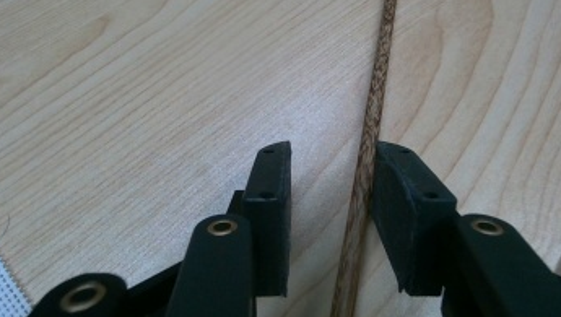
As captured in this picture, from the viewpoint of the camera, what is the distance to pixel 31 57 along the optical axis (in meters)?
0.138

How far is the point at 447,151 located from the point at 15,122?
149 millimetres

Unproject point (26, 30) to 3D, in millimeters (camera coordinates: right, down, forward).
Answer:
(-102, -52, 145)

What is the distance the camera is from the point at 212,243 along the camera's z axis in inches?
2.59

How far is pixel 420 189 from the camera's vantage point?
0.073m

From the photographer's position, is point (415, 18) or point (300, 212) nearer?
point (300, 212)

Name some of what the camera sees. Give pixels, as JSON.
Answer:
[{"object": "slanted chopstick", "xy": [368, 153]}]

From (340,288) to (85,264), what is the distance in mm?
73

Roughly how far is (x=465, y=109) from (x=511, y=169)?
0.086 ft

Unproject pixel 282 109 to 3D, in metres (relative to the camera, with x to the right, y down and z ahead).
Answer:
(0.001, -0.018, 0.127)

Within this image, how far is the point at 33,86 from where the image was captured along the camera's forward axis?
13.2cm

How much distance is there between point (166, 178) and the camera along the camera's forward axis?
4.54 inches

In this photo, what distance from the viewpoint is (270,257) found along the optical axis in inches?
3.00

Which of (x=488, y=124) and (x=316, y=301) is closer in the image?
(x=316, y=301)

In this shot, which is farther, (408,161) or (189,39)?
(189,39)

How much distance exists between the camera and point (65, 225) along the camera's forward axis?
109 millimetres

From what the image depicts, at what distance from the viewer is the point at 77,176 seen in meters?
0.116

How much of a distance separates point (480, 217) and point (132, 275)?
0.091m
